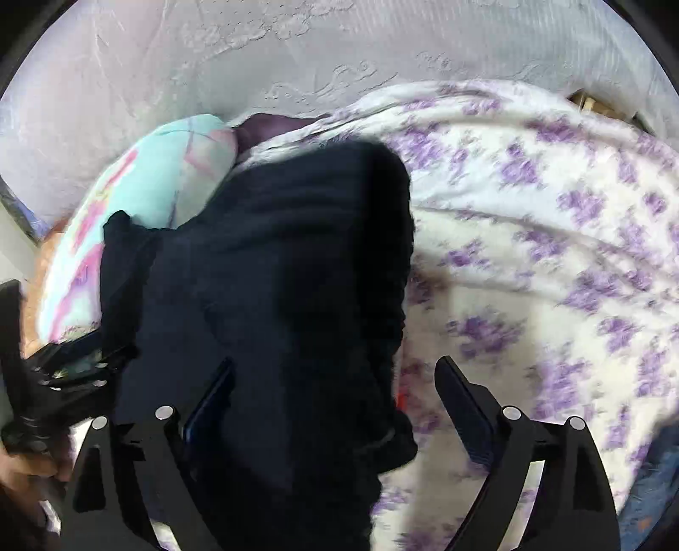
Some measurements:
Find the purple-flowered bedspread and give the pixel. <552, 253>
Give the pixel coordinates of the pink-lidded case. No pink-lidded case in this image
Estimate the distance between the camera and pixel <444, 479>. Answer in centimeters. A rough figure will do. Number only. 18
Tell me the distance from the viewpoint to pixel <388, 503>. Answer in centimeters. A rough figure will do. Number only. 18
